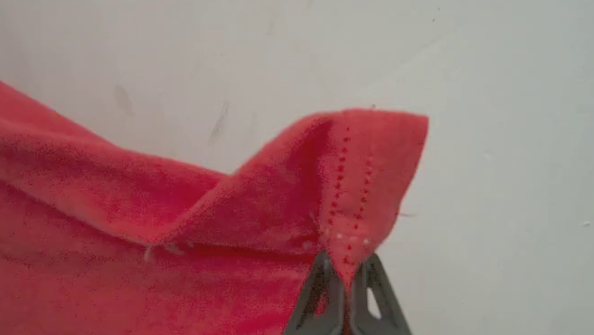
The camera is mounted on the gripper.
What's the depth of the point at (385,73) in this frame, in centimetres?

Close to 24.9 centimetres.

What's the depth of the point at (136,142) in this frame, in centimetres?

Close to 30.8 centimetres.

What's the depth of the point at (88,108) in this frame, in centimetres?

Close to 31.7 centimetres.

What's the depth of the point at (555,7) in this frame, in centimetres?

Close to 21.7 centimetres.

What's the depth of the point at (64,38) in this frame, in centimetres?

Close to 31.4 centimetres.

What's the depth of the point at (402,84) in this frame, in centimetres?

Close to 24.7 centimetres.

